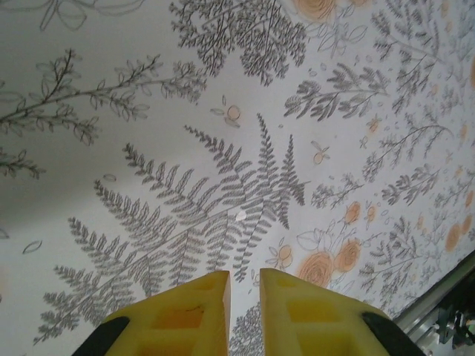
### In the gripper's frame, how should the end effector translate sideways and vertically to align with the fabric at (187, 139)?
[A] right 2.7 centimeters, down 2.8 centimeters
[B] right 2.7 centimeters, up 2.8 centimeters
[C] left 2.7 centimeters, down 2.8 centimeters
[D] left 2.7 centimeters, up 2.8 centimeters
[D]

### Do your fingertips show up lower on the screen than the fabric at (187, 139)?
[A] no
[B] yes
[B]

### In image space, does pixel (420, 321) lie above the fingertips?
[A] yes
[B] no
[B]

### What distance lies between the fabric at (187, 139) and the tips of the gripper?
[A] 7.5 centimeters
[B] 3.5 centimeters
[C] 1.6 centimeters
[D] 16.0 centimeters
[A]

